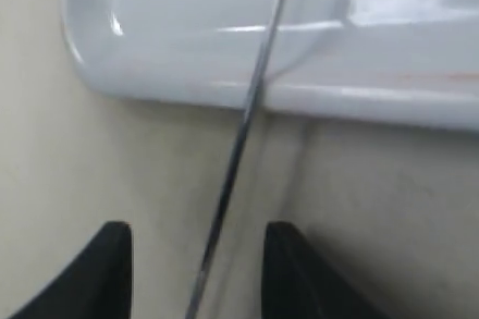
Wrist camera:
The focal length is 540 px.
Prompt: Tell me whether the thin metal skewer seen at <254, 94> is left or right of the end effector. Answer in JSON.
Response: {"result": "right"}

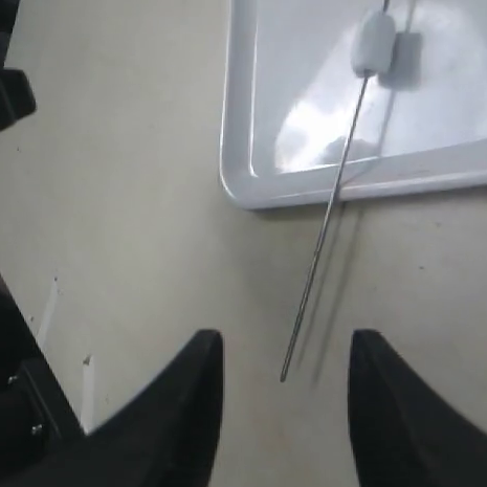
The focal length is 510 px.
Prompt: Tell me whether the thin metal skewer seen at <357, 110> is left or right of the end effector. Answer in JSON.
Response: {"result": "right"}

